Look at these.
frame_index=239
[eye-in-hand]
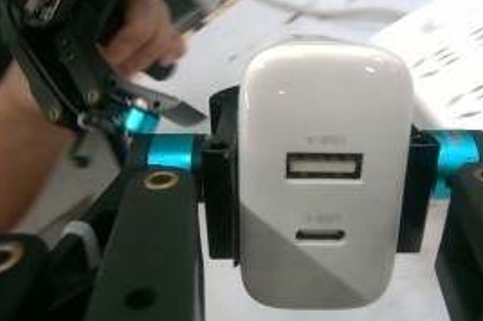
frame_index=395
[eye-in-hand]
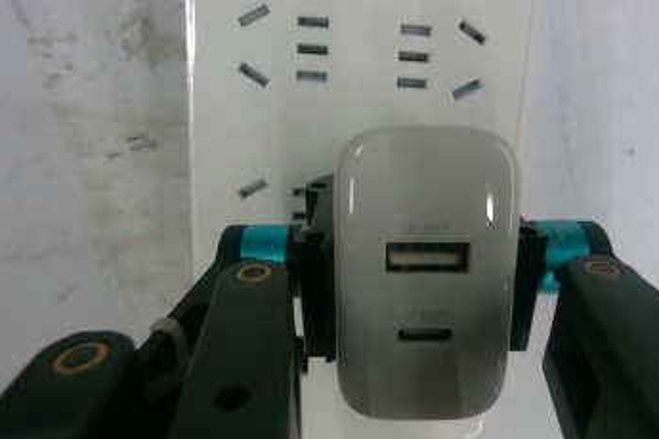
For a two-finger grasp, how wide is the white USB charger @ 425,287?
0.04 meters wide.
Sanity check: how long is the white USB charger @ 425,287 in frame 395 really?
Around 0.06 meters long.
